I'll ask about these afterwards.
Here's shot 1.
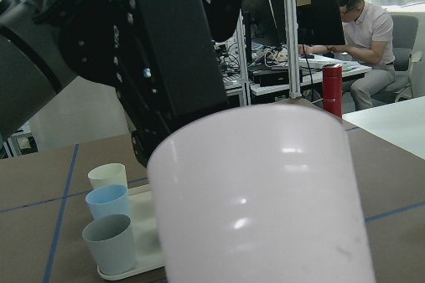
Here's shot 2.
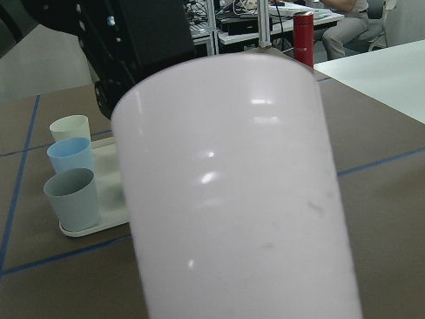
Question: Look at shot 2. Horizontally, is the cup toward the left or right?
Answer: left

